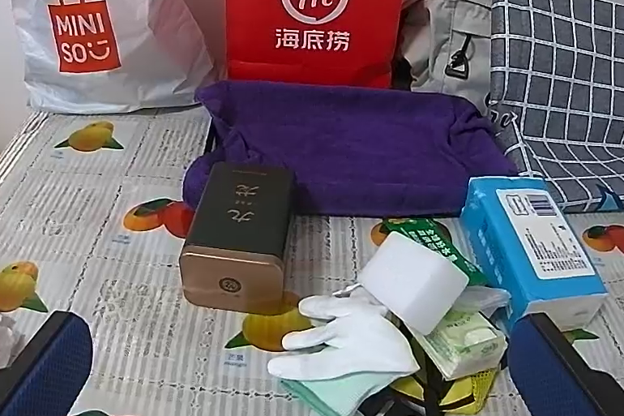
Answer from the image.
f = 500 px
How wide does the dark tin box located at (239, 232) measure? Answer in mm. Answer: 76 mm or so.
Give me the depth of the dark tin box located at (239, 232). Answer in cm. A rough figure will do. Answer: Looks like 39 cm.
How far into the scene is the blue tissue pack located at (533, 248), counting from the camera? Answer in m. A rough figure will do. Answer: 0.40 m, roughly.
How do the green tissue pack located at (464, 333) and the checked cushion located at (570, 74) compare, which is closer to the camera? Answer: the green tissue pack
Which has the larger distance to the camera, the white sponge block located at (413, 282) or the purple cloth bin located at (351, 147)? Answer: I'd go with the purple cloth bin.
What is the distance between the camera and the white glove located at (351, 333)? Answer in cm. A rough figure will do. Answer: It's 33 cm away.
